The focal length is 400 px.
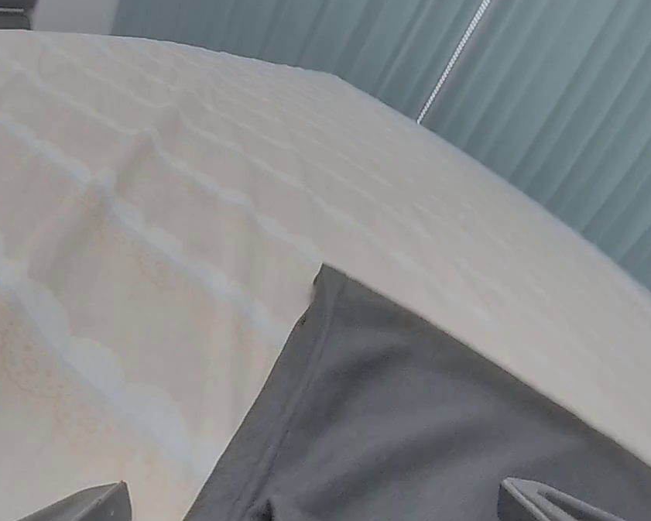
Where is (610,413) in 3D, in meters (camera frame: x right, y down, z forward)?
(0.243, 0.124, 0.282)

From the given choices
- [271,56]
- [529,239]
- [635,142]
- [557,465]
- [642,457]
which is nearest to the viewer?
[557,465]

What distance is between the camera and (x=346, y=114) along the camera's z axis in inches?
29.80

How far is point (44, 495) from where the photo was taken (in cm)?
8.4

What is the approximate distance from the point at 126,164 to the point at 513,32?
157.8cm

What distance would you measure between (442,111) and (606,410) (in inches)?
56.39

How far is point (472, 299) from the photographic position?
31.9cm

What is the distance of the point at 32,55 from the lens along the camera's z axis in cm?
32.4

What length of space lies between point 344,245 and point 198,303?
135 mm

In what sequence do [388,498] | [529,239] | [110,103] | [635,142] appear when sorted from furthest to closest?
[635,142] > [529,239] > [110,103] > [388,498]

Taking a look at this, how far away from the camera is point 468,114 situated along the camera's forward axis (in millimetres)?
1476

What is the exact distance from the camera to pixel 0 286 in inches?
4.94

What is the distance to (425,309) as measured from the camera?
10.47 inches

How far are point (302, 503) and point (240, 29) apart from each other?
2004mm

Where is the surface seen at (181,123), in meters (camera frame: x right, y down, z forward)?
(-0.125, -0.122, 0.332)

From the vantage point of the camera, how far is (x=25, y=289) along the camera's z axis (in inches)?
5.18

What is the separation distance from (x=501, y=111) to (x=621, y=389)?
1.348 metres

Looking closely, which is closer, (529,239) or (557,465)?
(557,465)

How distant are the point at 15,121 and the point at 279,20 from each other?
1710 mm

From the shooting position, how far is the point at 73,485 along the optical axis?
0.298ft

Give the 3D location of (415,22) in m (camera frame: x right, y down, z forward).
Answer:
(0.353, -0.933, 1.443)

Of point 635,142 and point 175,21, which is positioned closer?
point 635,142

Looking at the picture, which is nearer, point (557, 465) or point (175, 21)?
point (557, 465)
